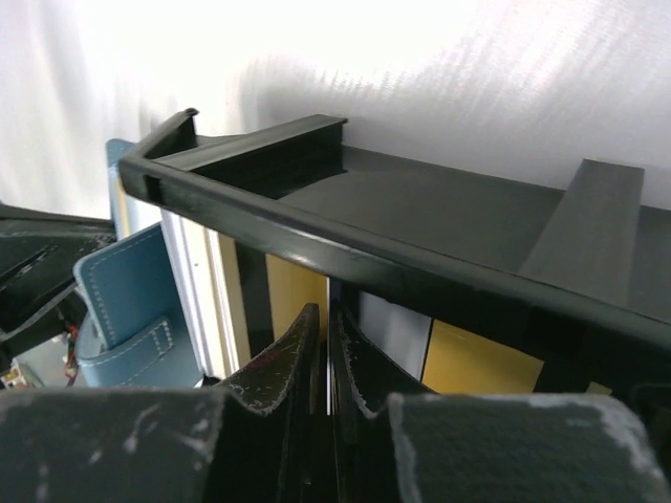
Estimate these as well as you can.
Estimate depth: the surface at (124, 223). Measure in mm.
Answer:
Depth: 215 mm.
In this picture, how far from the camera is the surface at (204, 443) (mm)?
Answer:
Its depth is about 31 mm.
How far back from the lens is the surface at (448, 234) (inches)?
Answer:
About 3.4 in from the camera.
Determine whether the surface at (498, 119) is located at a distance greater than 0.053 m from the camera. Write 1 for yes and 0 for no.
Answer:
1
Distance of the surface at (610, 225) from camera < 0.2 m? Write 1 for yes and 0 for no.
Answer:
1
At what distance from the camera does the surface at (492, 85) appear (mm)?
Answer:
117 mm, roughly.
